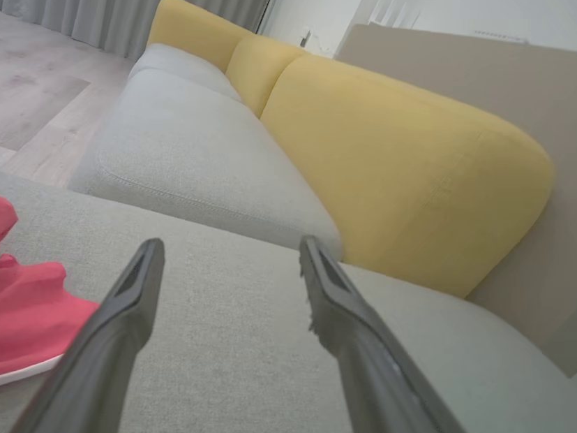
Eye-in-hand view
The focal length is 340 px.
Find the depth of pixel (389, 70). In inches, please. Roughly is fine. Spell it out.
fifty-seven inches

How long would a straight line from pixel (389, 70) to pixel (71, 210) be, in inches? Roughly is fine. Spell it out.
fifty-five inches

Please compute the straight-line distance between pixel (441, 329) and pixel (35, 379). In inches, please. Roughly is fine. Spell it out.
nineteen inches

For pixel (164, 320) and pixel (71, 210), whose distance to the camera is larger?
pixel (71, 210)

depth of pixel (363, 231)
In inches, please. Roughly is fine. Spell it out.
thirty-one inches

